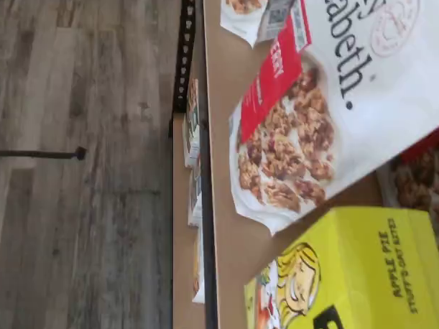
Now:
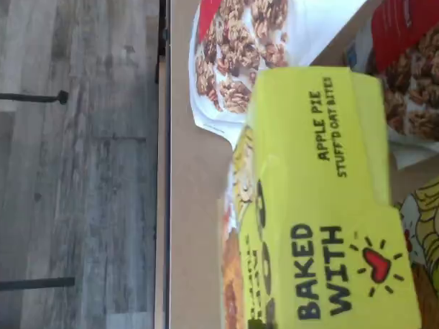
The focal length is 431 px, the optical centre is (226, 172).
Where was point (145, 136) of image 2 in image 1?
[160, 190]
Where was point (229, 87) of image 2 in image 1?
[273, 187]
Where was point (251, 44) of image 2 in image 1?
[297, 157]
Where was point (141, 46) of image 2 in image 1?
[155, 102]
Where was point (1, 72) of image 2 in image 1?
[21, 130]
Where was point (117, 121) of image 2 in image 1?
[132, 175]
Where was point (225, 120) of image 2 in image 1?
[266, 211]
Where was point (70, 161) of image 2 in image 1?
[87, 216]
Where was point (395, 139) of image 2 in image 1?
hidden
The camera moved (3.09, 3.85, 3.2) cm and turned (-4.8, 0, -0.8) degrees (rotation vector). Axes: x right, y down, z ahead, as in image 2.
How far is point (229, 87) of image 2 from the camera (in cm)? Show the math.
In image 1: (273, 187)
Lens distortion: small
Corrected for the turn = (273, 187) rotated by (4.8, 0, 0.8) degrees = (273, 152)
Shift in y = 152 - 87 = 65 px
Pixels from centre = 152 - 172 = -20 px
Depth = (focal length * move down - pixels from centre * move ahead) / shift = (431 * 3.85 - (-20) * 3.2) / 65 = (1659.35 - (-64)) / 65 = 1723.35 / 65 = 26.5 cm
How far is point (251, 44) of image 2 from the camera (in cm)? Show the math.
In image 1: (297, 157)
Lens distortion: small
Corrected for the turn = (297, 157) rotated by (4.8, 0, 0.8) degrees = (298, 122)
Shift in y = 122 - 44 = 78 px
Pixels from centre = 122 - 172 = -50 px
Depth = (focal length * move down - pixels from centre * move ahead) / shift = (431 * 3.85 - (-50) * 3.2) / 78 = (1659.35 - (-160)) / 78 = 1819.35 / 78 = 23.3 cm
